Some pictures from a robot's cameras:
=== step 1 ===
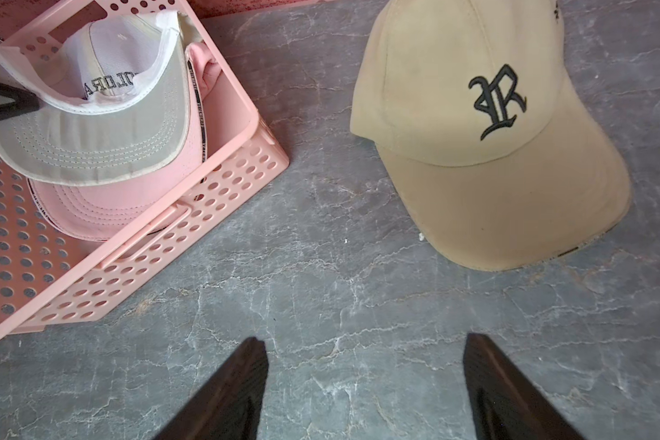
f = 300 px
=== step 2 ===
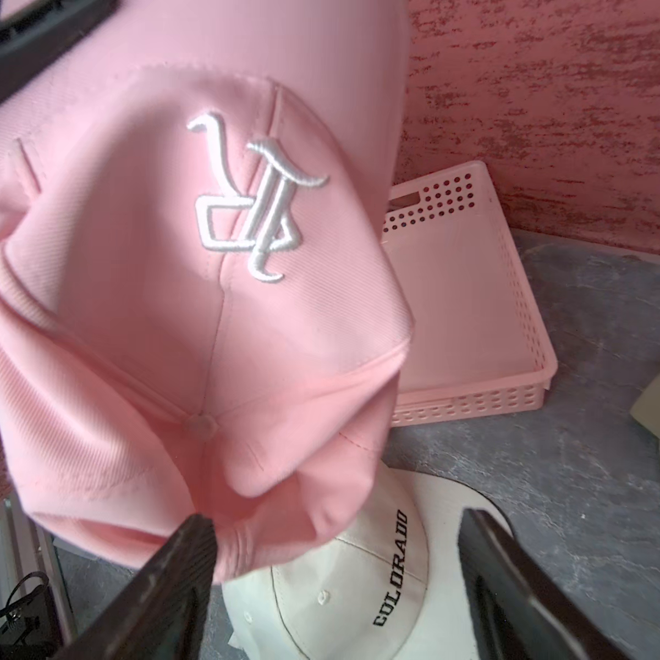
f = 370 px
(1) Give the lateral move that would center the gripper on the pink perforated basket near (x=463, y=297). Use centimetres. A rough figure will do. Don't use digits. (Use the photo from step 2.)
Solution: seventeen centimetres to the right
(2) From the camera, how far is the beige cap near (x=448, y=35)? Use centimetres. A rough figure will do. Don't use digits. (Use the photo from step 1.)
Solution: twenty-one centimetres
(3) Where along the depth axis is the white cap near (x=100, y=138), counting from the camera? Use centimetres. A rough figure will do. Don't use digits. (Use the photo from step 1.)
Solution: thirty-one centimetres
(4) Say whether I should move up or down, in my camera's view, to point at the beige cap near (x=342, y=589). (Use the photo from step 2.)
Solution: down
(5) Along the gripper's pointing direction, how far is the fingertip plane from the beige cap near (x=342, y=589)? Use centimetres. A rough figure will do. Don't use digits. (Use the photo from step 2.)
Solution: ten centimetres
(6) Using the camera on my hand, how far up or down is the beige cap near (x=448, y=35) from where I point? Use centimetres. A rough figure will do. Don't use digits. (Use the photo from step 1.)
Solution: eight centimetres up
